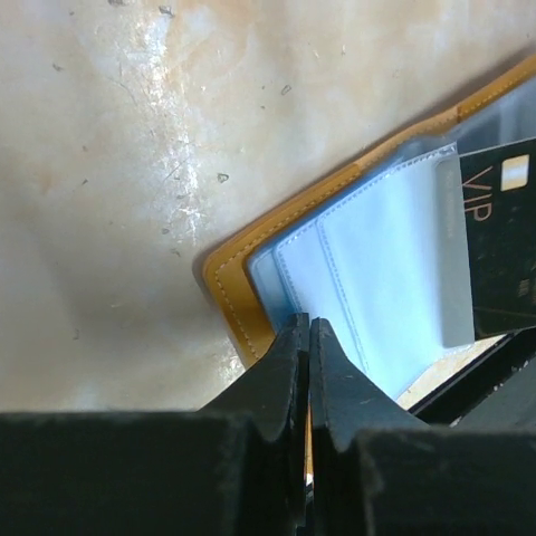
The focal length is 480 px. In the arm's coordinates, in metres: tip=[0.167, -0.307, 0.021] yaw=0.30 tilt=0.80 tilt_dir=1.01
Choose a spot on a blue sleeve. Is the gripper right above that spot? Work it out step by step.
Blue sleeve: pixel (385, 269)
Spot straight below the gripper: (289, 319)
Gap right in the image ≈ 0.031 m
Gap up in the image ≈ 0.013 m
Image right, in the arm's axes = (cos(yaw), sin(yaw)) = (cos(0.30), sin(0.30)) = (0.955, 0.296)
Image up, in the arm's axes = (-sin(yaw), cos(yaw)) = (-0.296, 0.955)
Move = gap right × image right + gap up × image up = 0.031 × (0.955, 0.296) + 0.013 × (-0.296, 0.955) = (0.026, 0.022) m
New position = tip + move = (0.167, -0.307) + (0.026, 0.022) = (0.193, -0.285) m
Distance to move = √(0.026² + 0.022²) = 0.034 m
Lined up (within 0.02 m)? 0.034 ≥ 0.02, so no
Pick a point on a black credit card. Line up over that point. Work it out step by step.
Black credit card: pixel (523, 239)
Spot straight below the gripper: (289, 319)
Gap right in the image ≈ 0.079 m
Gap up in the image ≈ 0.021 m
Image right, in the arm's axes = (cos(yaw), sin(yaw)) = (cos(0.30), sin(0.30)) = (0.955, 0.296)
Image up, in the arm's axes = (-sin(yaw), cos(yaw)) = (-0.296, 0.955)
Move = gap right × image right + gap up × image up = 0.079 × (0.955, 0.296) + 0.021 × (-0.296, 0.955) = (0.069, 0.043) m
New position = tip + move = (0.167, -0.307) + (0.069, 0.043) = (0.236, -0.264) m
Distance to move = √(0.069² + 0.043²) = 0.081 m
Lined up before moving (within 0.02 m)? 0.081 ≥ 0.02, so no
